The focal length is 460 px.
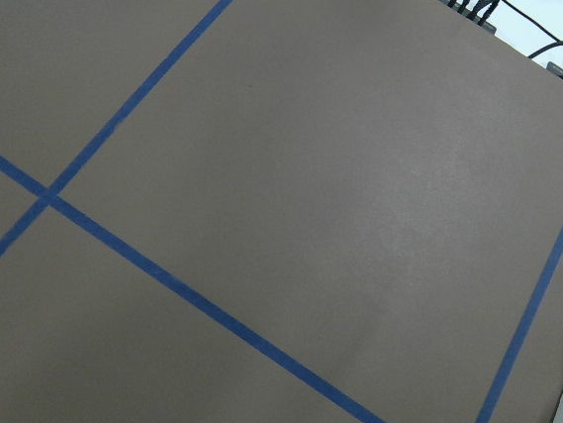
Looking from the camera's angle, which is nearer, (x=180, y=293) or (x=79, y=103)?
(x=180, y=293)

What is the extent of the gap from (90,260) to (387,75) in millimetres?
321

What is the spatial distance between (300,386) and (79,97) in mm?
308

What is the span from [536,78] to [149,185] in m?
0.409

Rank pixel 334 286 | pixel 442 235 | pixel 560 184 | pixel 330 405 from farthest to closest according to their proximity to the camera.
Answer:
pixel 560 184, pixel 442 235, pixel 334 286, pixel 330 405

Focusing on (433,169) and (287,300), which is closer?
(287,300)

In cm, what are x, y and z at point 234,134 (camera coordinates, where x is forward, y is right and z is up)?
(41.3, -4.3, 7.0)

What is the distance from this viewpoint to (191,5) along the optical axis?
1.461ft

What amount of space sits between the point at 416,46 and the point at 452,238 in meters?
0.204

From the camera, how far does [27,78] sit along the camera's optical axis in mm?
403

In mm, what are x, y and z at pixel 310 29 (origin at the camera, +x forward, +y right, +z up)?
(455, 29, 183)

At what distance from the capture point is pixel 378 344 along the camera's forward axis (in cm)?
37.6

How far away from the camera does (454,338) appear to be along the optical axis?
385 millimetres

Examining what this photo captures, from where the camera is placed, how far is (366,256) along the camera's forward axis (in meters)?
0.396

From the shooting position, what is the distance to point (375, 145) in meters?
0.428

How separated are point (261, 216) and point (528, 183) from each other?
0.861 feet

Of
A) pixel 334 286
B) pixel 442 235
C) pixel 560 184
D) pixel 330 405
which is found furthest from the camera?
pixel 560 184

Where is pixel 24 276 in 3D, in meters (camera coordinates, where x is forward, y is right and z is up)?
(0.357, -0.197, -0.050)

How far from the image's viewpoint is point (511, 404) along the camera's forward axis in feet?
1.232

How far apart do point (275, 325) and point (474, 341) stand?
170 mm

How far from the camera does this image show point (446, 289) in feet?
1.301

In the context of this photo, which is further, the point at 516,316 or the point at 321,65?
the point at 321,65

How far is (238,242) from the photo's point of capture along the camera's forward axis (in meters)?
0.386
